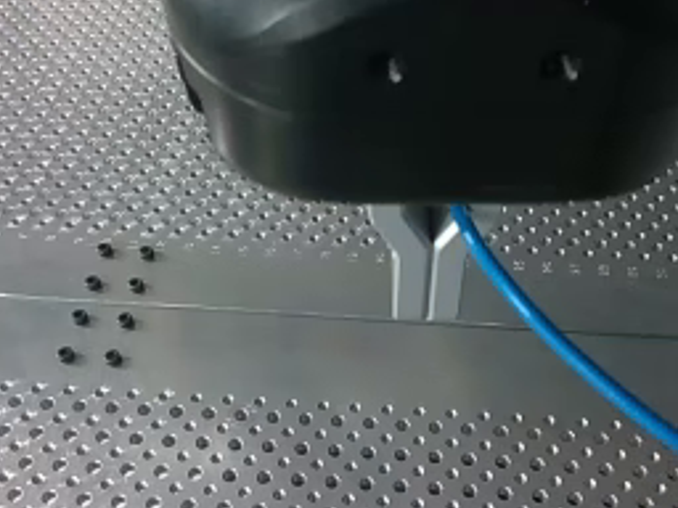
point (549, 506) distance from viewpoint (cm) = 45
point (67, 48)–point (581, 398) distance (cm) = 54
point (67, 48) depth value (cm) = 74
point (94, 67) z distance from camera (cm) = 73
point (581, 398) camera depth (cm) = 50
